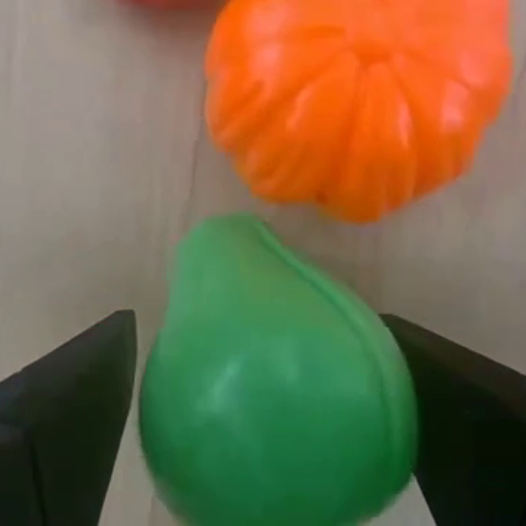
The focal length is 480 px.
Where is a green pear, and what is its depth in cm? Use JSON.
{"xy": [275, 386], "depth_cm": 7.5}
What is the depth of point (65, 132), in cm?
11.4
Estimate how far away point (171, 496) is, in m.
0.080
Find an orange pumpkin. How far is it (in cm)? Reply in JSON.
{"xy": [363, 94], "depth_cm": 7.1}
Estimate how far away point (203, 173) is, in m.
0.111
